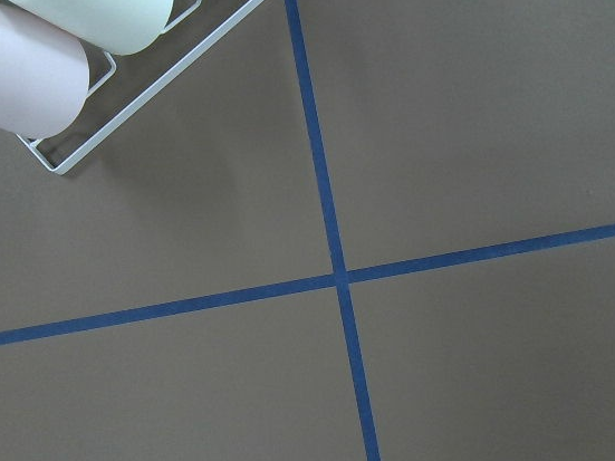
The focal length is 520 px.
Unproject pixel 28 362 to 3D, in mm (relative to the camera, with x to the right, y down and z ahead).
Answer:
(-213, 100, 391)

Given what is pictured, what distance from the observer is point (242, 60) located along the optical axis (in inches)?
16.24

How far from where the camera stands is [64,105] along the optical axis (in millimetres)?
306

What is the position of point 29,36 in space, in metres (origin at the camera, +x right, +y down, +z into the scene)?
(-0.149, -0.104, 0.278)

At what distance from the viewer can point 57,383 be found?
0.39 meters

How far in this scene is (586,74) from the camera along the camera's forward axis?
41.3cm

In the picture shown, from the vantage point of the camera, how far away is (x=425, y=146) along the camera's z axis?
40.7cm

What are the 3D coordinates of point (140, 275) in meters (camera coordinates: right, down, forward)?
(-0.129, 0.034, 0.397)

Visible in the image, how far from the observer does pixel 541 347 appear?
39.4cm

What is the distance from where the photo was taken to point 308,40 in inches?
16.32

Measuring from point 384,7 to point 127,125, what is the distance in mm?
223

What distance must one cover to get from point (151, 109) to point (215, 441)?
0.26 meters

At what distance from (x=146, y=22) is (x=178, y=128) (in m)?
0.11

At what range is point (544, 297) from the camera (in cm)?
39.8

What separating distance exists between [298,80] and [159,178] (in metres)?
0.13

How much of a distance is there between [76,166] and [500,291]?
0.34 metres

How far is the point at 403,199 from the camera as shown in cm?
40.4

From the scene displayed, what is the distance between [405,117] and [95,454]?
350mm
